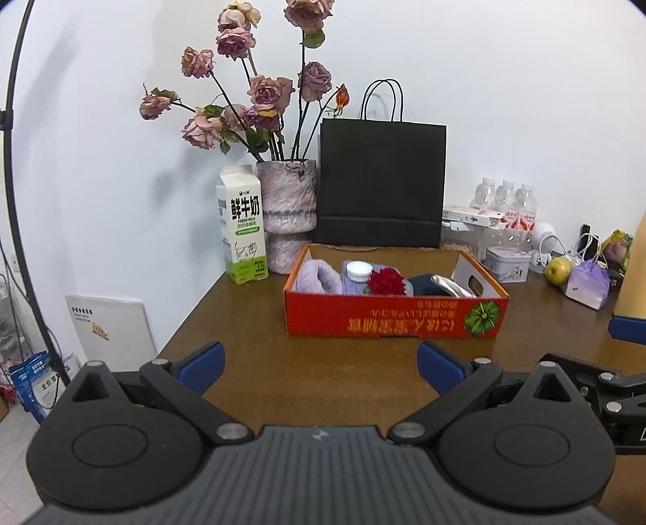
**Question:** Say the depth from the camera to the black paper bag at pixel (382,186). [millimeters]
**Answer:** 573 mm

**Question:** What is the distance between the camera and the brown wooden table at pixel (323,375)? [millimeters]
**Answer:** 349 mm

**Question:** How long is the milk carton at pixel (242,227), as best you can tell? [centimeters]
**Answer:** 23.3 cm

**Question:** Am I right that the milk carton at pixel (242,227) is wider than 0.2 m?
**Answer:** no

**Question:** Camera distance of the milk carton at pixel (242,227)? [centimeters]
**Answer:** 56.3 cm

